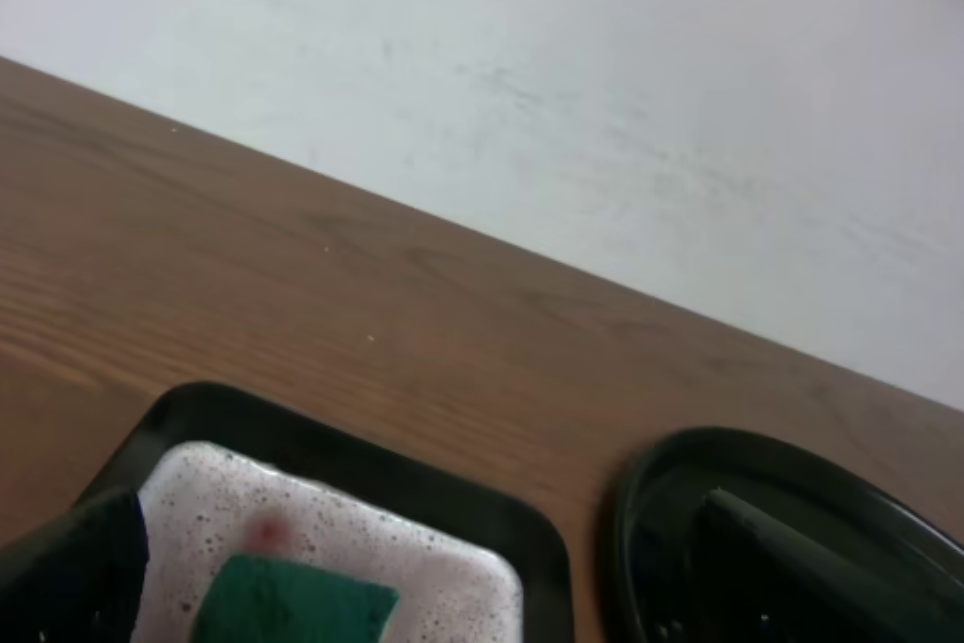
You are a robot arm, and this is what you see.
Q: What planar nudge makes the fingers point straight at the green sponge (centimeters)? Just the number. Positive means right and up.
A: -4.2, -11.3
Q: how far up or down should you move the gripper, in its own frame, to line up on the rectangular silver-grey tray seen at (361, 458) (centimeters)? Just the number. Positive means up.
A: -11.0
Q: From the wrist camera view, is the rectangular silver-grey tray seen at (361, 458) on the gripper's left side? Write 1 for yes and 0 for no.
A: 1
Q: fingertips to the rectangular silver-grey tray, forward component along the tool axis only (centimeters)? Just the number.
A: 14.6
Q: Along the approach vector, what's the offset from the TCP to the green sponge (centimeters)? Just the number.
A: 7.1
